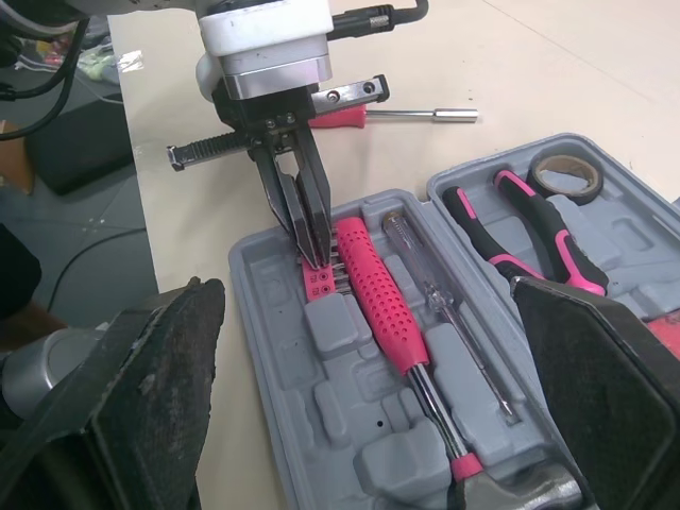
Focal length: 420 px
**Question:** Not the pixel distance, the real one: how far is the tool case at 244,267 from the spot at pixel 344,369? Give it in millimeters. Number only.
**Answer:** 83

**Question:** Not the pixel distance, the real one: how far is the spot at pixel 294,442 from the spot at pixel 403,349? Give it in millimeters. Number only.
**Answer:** 64

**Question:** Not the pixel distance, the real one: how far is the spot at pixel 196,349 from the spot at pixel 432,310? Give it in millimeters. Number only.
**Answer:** 157

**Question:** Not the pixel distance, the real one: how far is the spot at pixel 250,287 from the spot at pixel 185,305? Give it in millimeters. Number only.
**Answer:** 157

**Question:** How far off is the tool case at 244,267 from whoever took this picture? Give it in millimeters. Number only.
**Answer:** 240

